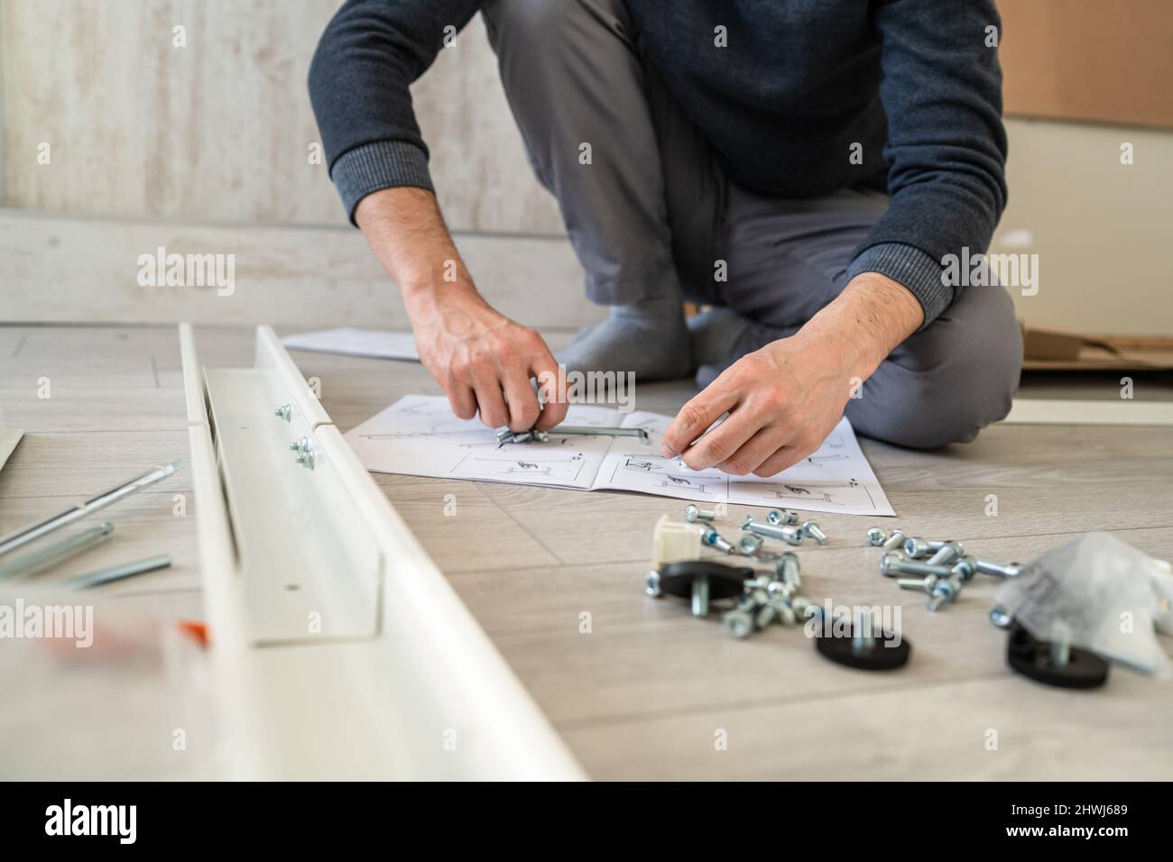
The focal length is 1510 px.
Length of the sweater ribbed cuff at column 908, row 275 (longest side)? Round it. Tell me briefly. close to 8 centimeters
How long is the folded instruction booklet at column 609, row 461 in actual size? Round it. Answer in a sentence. It comes to about 42 centimeters.
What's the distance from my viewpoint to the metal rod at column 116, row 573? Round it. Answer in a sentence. I'd estimate 86 centimeters.
